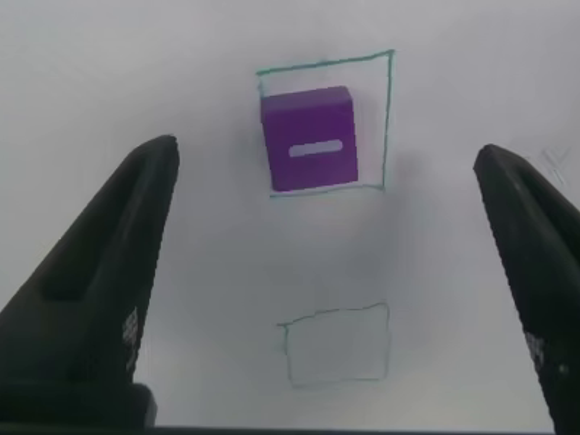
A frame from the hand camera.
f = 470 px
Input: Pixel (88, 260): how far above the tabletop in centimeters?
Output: It's 8.4 centimeters up.
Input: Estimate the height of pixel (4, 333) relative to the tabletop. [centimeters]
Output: It's 10.2 centimeters up.
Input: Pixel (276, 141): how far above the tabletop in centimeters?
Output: It's 1.6 centimeters up.
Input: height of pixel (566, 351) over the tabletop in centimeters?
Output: Its height is 9.7 centimeters.
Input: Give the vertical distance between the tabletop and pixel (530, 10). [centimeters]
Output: Its height is 0.0 centimeters.
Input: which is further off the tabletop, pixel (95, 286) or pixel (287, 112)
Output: It's pixel (95, 286).
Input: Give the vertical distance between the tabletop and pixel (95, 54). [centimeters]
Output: Its height is 0.0 centimeters.
